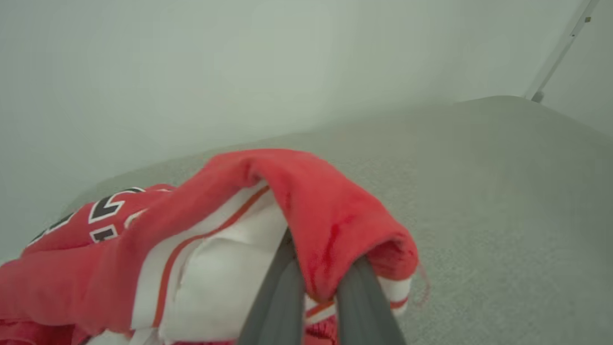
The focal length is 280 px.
- Is it the spot at pixel column 427, row 28 or the sofa @ column 510, row 203 that's closer to the camera?
(a) the spot at pixel column 427, row 28
(b) the sofa @ column 510, row 203
- (b) the sofa @ column 510, row 203
- At what distance from the camera does the spot at pixel column 499, row 166 appear?
(a) 37 centimeters
(b) 17 centimeters
(c) 8 centimeters
(d) 81 centimeters
- (a) 37 centimeters
- What's the distance from my viewpoint to the spot at pixel column 591, row 176?
(a) 9 centimeters
(b) 39 centimeters
(c) 4 centimeters
(d) 18 centimeters
- (b) 39 centimeters
- Which is farther out, the spot at pixel column 592, row 230 or the spot at pixel column 505, row 281?
(a) the spot at pixel column 592, row 230
(b) the spot at pixel column 505, row 281
- (a) the spot at pixel column 592, row 230
